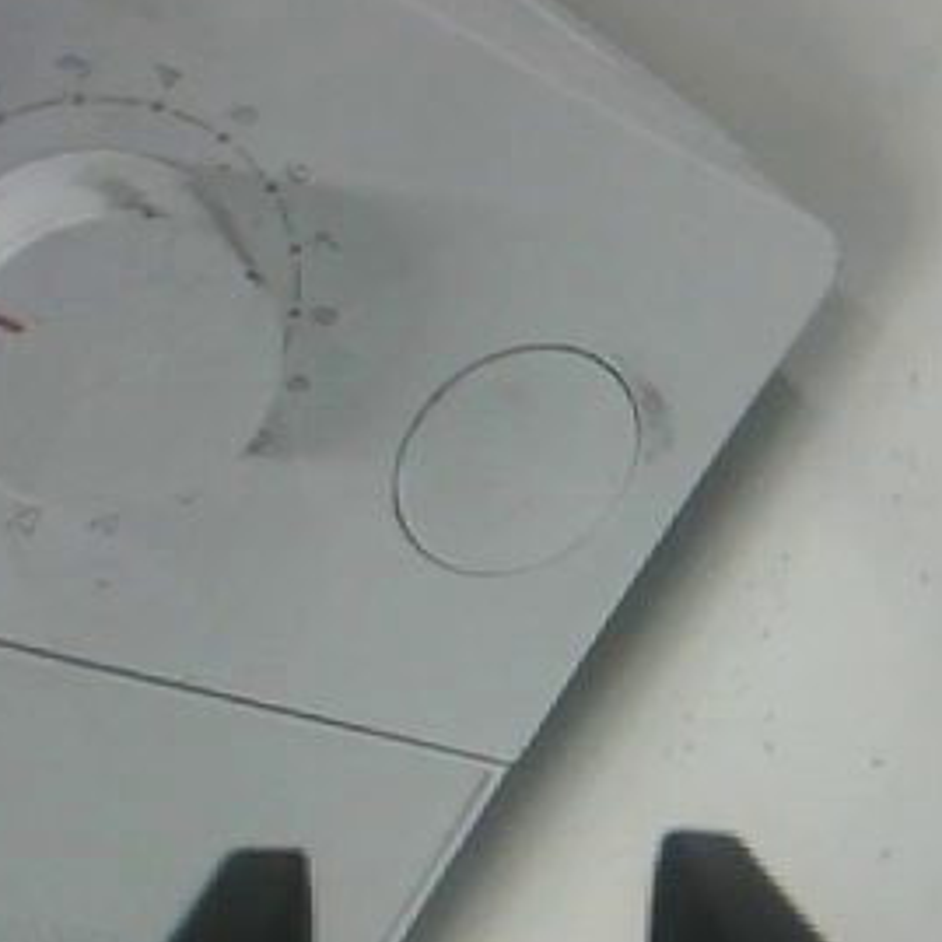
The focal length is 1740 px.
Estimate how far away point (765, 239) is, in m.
0.231
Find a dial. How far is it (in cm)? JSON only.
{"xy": [103, 341], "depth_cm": 18.5}
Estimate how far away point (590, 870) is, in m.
0.269
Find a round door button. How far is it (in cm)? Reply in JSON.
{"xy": [513, 456], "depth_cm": 23.3}
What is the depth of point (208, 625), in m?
0.229
